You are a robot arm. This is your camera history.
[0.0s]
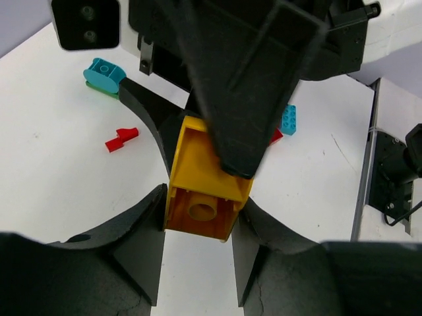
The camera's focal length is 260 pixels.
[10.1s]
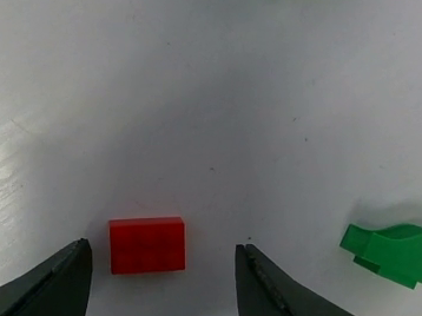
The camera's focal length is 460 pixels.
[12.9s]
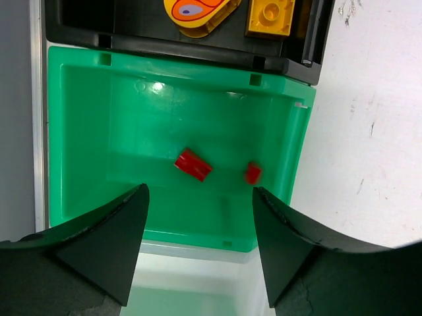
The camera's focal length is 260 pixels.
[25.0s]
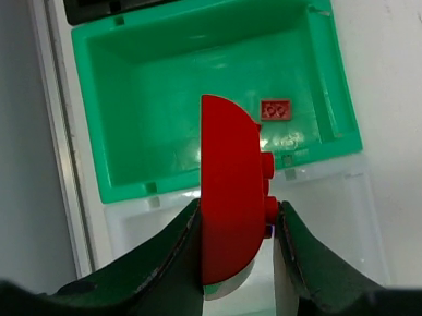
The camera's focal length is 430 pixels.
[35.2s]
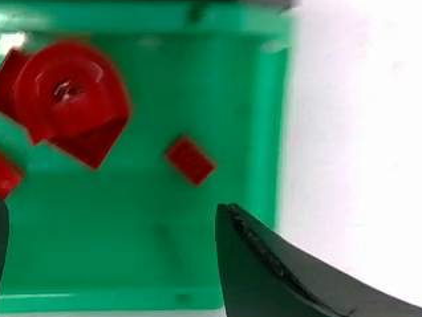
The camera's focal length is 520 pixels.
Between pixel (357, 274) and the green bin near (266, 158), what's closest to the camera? green bin near (266, 158)
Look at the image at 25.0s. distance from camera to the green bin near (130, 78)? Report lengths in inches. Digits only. 14.0
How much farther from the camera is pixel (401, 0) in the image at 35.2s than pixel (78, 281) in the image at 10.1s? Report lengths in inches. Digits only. 6.2
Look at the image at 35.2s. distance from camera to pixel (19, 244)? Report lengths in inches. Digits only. 9.3
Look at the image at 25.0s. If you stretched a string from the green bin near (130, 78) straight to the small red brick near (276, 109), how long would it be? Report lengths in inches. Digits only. 4.8
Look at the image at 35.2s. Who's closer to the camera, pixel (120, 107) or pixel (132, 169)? pixel (120, 107)
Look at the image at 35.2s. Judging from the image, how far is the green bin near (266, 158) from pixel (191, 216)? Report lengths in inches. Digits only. 2.3
